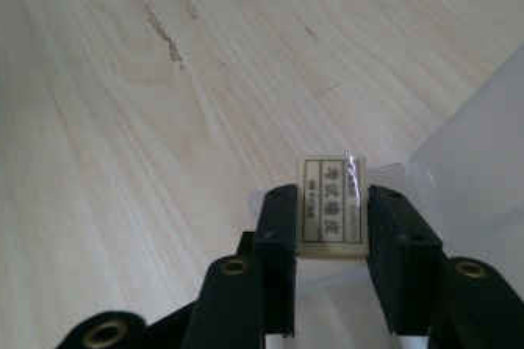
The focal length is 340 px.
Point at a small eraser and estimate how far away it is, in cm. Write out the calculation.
Location: (332, 223)
Edges: (332, 155), (332, 259)
Apparent size = 259 - 155 = 104 px
True size ≈ 2.9 cm
Distance from the camera = focal length * true size / apparent size = 340 * 2.9 / 104 = 9.5 cm
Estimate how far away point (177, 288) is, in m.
0.15
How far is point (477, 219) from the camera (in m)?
0.12
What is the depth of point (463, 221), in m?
0.13
